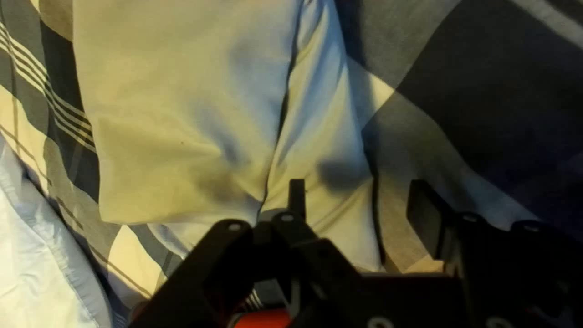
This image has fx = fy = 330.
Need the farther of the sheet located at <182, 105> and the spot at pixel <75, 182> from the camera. spot at pixel <75, 182>
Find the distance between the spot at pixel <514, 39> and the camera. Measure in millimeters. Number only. 127
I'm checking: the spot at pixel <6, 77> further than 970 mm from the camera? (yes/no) no
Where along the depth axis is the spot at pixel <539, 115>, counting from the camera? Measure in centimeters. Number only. 13.0
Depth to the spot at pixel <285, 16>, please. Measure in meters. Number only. 0.145
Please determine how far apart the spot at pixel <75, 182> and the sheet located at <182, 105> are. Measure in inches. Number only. 11.9
